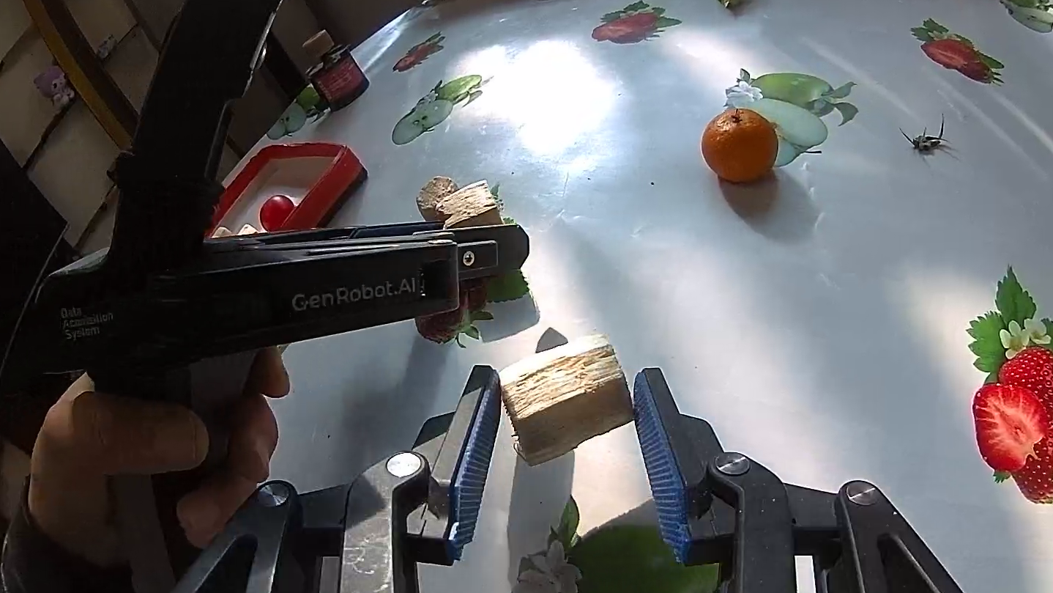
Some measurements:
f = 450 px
**How broad is the similar pale chunk at [566, 394]?**
3.2 cm

**Straight-line distance, the similar pale chunk at [566, 394] to the small orange at [741, 143]?
(A) 22.0 cm (B) 5.0 cm (C) 8.2 cm (D) 13.5 cm**
D

**In terms of depth, which comes first from the camera: the insect at [924, 143] or the similar pale chunk at [566, 394]?
(A) the similar pale chunk (B) the insect**
A

